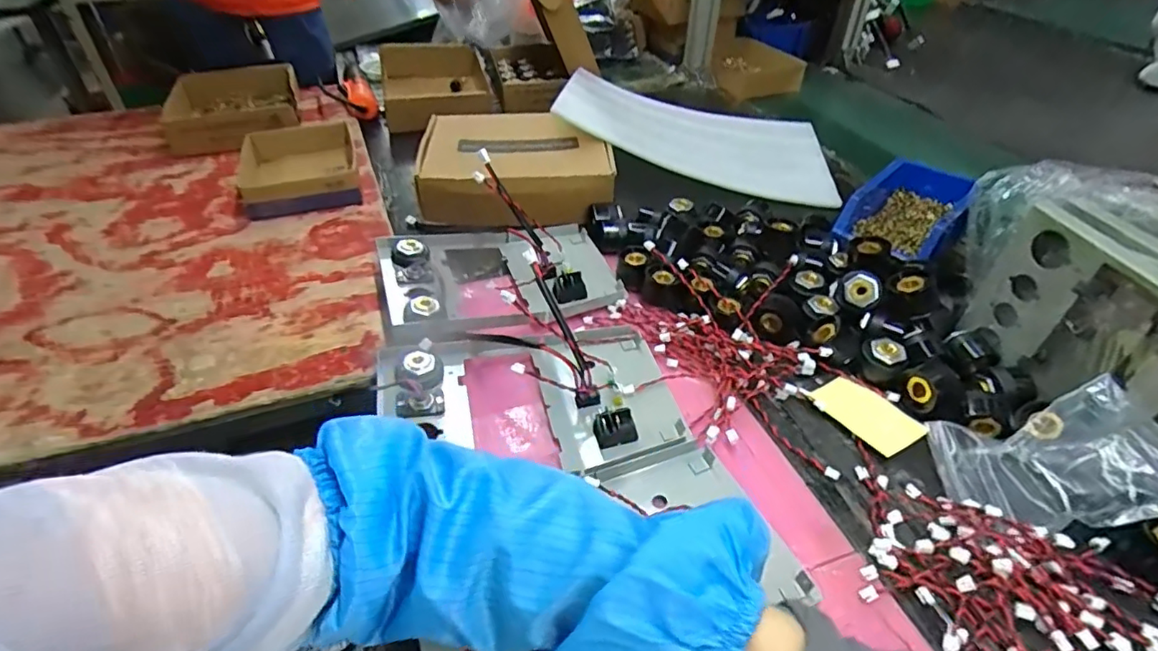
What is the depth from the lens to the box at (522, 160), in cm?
75.0
